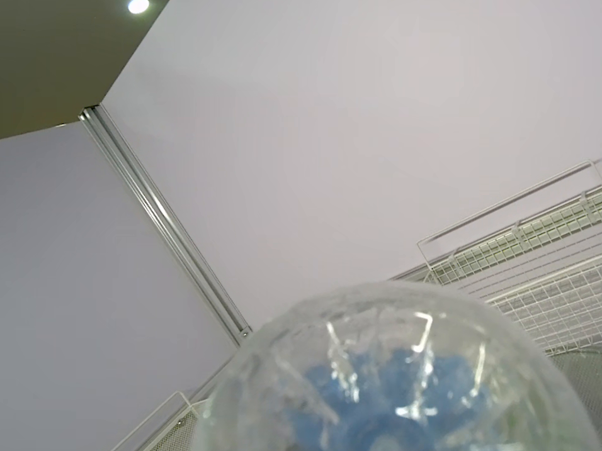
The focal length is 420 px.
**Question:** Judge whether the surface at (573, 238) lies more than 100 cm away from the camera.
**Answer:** No

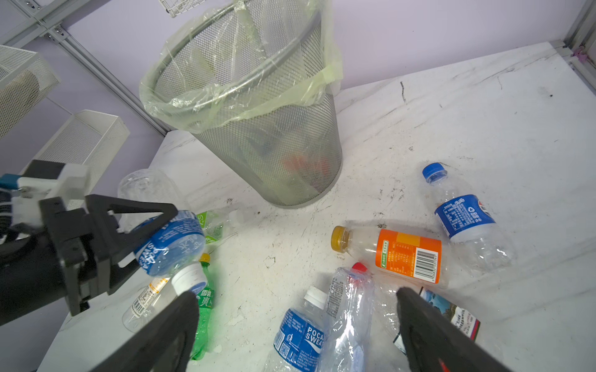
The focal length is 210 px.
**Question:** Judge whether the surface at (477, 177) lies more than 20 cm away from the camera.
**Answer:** Yes

